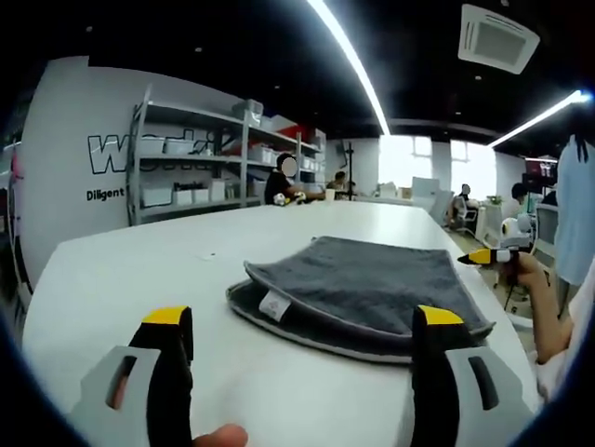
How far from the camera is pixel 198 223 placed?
75.3cm

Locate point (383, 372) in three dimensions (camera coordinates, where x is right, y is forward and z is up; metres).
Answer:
(0.074, 0.128, -0.133)

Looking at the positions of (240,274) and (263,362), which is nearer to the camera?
(263,362)

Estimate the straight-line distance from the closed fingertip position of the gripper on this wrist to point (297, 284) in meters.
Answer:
0.116

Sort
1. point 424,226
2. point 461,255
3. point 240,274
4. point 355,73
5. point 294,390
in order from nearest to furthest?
1. point 294,390
2. point 240,274
3. point 461,255
4. point 424,226
5. point 355,73

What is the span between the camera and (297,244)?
0.519 metres

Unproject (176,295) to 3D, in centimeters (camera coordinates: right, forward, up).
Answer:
(-18.6, 23.7, -10.7)

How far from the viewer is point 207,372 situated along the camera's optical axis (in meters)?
0.122

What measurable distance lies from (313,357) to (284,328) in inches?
1.78

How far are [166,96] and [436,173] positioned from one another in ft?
21.575

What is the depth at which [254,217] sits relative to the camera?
0.936 m

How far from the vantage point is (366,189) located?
599.1cm

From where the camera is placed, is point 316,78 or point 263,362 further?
point 316,78

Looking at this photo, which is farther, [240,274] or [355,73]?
[355,73]

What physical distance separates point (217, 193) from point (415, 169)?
541.5 cm

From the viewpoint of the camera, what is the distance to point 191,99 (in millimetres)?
2194

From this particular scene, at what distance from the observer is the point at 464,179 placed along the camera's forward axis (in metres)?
4.246

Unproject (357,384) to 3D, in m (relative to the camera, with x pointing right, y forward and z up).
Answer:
(0.047, 0.119, -0.134)

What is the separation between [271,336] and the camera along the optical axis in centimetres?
18.4

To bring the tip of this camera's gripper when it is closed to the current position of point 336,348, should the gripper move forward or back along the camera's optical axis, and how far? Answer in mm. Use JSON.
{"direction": "forward", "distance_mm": 33}

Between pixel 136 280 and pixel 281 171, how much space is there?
2191 millimetres

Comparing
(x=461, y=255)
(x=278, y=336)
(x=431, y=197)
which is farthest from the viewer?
(x=431, y=197)

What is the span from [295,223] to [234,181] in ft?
7.738

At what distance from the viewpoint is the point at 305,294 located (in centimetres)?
21.6

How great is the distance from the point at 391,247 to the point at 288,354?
36.9 cm

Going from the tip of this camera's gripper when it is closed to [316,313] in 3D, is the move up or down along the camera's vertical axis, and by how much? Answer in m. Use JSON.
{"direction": "down", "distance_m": 0.039}

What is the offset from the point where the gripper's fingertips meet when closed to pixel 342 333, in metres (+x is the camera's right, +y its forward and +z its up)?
(0.043, 0.044, -0.057)
